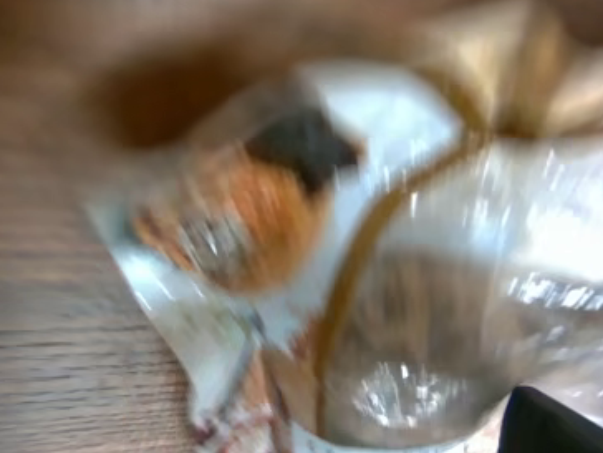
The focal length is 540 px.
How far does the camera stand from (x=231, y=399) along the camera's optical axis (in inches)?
5.72

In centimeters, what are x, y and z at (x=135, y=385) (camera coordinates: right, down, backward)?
(-4.5, 4.3, -14.2)

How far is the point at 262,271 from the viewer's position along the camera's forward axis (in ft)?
0.440

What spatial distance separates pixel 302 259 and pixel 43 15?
80 mm

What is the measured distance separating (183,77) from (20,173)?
0.041 metres

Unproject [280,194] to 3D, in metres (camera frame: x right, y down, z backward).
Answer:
(-0.005, -0.008, -0.131)

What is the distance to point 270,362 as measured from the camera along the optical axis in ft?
0.467

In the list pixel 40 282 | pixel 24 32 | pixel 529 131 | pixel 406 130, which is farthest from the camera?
pixel 529 131

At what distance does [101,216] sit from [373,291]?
0.072m

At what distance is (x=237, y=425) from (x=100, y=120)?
0.090 meters

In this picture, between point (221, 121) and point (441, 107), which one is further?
point (441, 107)

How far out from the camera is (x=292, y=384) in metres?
0.144

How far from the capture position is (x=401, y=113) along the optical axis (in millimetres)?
139

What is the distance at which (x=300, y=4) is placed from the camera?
0.397 feet

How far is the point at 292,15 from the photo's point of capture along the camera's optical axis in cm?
12.1

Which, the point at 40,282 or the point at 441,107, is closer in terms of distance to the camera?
the point at 40,282

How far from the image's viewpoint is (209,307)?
0.134 m

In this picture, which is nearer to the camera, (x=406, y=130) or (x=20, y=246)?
(x=20, y=246)

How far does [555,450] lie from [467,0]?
107 mm

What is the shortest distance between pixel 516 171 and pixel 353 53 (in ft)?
0.203

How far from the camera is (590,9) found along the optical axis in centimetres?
15.7

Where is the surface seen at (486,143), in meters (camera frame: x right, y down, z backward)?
(0.050, -0.023, -0.154)

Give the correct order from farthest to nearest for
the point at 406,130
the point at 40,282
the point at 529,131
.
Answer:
the point at 529,131
the point at 406,130
the point at 40,282
